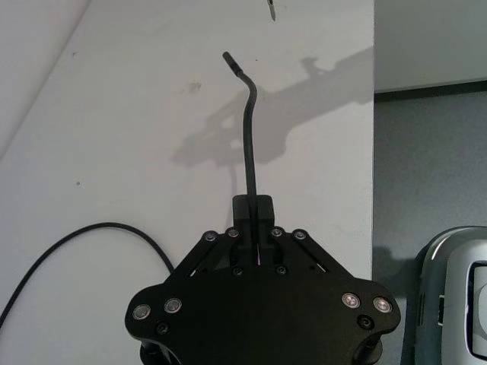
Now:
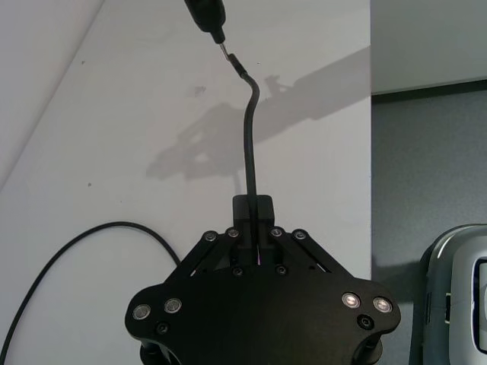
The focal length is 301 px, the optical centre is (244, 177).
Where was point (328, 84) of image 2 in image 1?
[328, 83]
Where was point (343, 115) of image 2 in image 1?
[344, 116]
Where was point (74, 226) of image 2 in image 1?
[62, 226]
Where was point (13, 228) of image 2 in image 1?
out of view
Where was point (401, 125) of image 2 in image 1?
[398, 124]
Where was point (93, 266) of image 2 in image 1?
[81, 269]
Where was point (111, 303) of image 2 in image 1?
[99, 308]
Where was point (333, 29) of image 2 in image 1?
[335, 26]
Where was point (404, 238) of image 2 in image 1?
[399, 238]
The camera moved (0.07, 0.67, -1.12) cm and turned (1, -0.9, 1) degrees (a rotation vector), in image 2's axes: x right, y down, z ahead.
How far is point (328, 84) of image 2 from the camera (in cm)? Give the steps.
Match in image 1: (328, 83)
Lens distortion: small
Without the rotation = (328, 83) rotated by (-1, 0.9, -1) degrees = (331, 87)
Shift in x = 331 − 328 = 3 px, too small to triangulate
Estimated depth ≈ 33.7 cm
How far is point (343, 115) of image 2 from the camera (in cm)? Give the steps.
Match in image 1: (344, 116)
Lens distortion: small
Without the rotation = (344, 116) rotated by (-1, 0.9, -1) degrees = (348, 119)
Shift in x = 348 − 343 = 5 px, too small to triangulate
Estimated depth ≈ 31.1 cm
